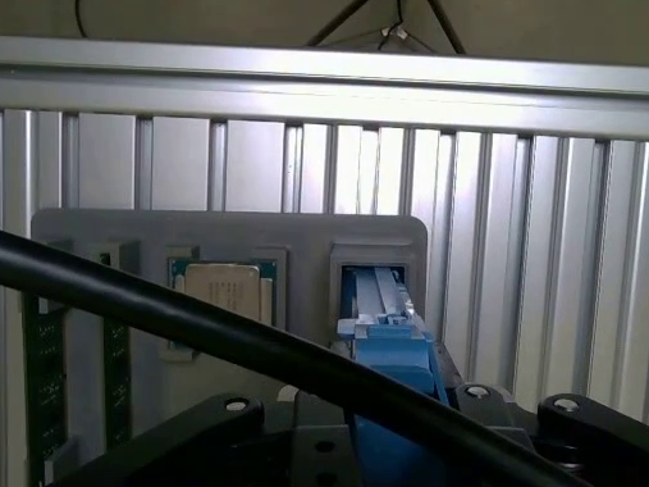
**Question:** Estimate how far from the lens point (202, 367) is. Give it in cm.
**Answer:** Depth: 26.9cm.

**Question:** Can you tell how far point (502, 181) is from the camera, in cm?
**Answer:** Roughly 25.8cm from the viewpoint.

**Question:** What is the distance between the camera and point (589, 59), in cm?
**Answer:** About 105.2cm.

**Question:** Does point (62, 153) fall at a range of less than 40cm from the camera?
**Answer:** Yes.

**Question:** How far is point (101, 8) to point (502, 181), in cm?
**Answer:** I get 112.0cm.

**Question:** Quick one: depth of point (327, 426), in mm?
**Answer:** Around 95mm.

